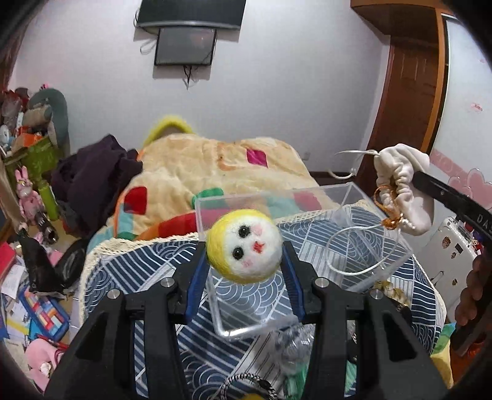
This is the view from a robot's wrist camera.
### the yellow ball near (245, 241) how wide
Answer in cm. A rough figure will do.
I'd estimate 4 cm.

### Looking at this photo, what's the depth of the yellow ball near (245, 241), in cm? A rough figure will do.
About 10 cm from the camera.

